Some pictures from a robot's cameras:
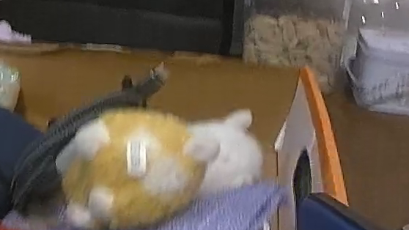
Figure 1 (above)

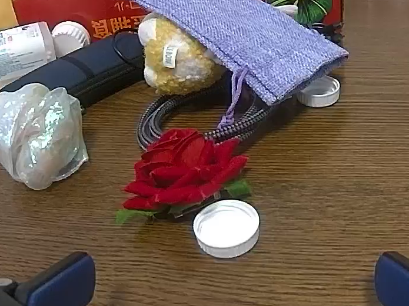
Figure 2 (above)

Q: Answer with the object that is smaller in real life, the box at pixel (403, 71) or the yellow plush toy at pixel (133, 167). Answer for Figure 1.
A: yellow plush toy
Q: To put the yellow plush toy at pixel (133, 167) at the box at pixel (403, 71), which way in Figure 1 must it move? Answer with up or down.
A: up
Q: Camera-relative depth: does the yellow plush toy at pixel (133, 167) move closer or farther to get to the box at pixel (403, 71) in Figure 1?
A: farther
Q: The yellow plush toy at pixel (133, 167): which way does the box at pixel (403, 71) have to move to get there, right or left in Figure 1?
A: left
